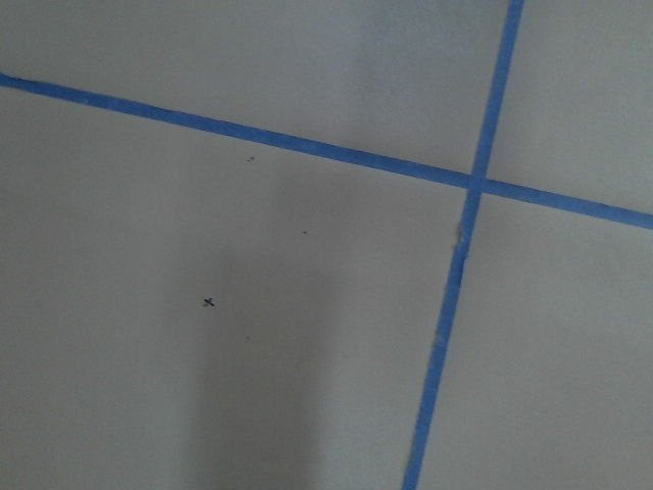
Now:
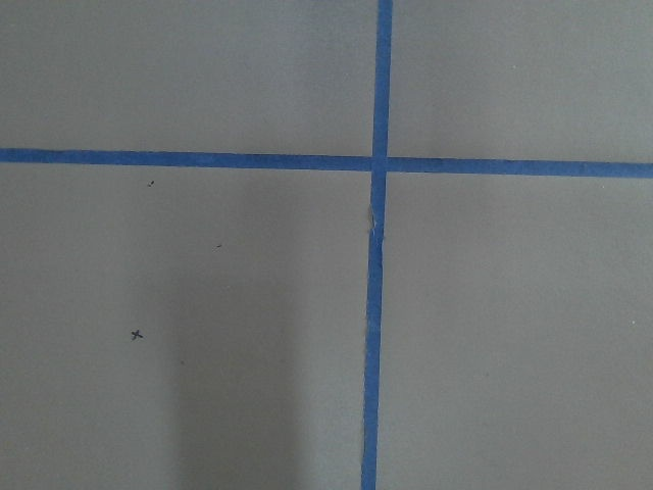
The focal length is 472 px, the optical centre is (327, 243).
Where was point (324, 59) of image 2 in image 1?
[442, 71]
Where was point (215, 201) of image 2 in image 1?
[309, 189]
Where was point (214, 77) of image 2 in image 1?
[331, 68]
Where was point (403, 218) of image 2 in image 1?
[490, 241]
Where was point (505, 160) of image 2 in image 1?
[601, 203]
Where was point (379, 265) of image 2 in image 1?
[457, 282]
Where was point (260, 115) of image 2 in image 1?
[369, 114]
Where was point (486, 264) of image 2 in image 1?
[563, 301]
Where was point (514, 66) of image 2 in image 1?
[626, 113]
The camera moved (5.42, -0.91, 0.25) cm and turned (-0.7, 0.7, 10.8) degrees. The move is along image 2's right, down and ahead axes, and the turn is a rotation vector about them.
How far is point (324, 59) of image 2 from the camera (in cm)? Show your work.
In image 1: (442, 71)
Lens distortion: small
With the camera's turn undone = (442, 71) rotated by (0.7, -0.7, -10.8) degrees = (402, 47)
Parallax in x = 402 - 324 = 78 px
Pixels from centre = 402 - 327 = 75 px
Depth = (focal length * move right - pixels from centre * move ahead) / parallax = (472 * 5.42 - 75 * 0.25) / 78 = (2558.24 - 18.75) / 78 = 2539.49 / 78 = 32.6 cm
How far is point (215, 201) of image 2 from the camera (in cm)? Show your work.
In image 1: (309, 189)
Lens distortion: small
With the camera's turn undone = (309, 189) rotated by (0.7, -0.7, -10.8) degrees = (293, 188)
Parallax in x = 293 - 215 = 78 px
Pixels from centre = 293 - 327 = -34 px
Depth = (focal length * move right - pixels from centre * move ahead) / parallax = (472 * 5.42 - (-34) * 0.25) / 78 = (2558.24 - (-8.5)) / 78 = 2566.74 / 78 = 32.9 cm
